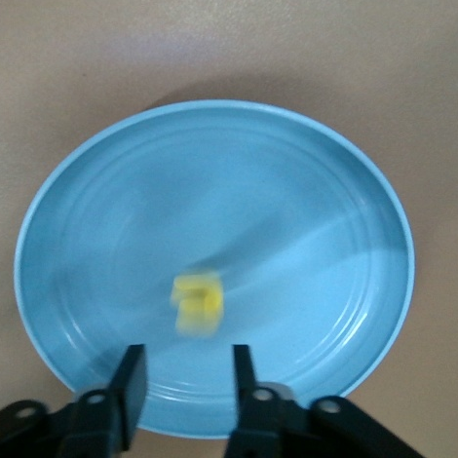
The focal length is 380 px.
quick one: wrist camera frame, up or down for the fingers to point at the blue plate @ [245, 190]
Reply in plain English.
Move the hand up.

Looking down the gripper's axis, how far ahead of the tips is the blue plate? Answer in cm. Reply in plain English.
3.2cm in the pointing direction.

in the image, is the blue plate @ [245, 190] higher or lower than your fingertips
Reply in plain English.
The blue plate @ [245, 190] is higher in the image.

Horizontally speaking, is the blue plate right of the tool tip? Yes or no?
Yes

